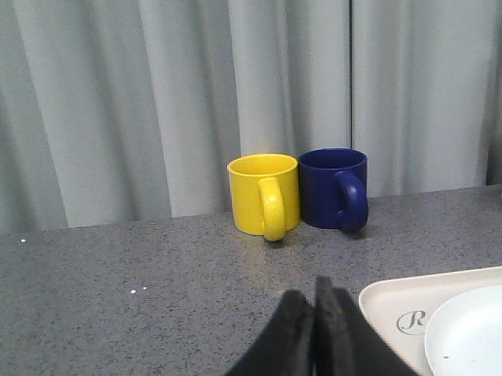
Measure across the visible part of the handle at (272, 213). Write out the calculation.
True span: about 7.3 cm
Edge pixels: (269, 177), (275, 239)
Span in pixels = sqrt((275 - 269)^2 + (239 - 177)^2) = 62 px
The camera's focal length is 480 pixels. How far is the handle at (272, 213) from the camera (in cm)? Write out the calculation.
Distance from the camera = focal length * true span / span in pixels = 480 * 7.3 / 62 = 56.5 cm
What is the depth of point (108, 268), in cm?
54.3
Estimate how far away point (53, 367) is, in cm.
39.5
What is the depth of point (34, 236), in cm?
63.3
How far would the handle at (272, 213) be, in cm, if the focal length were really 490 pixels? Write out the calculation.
Distance from the camera = focal length * true span / span in pixels = 490 * 7.3 / 62 = 57.7 cm
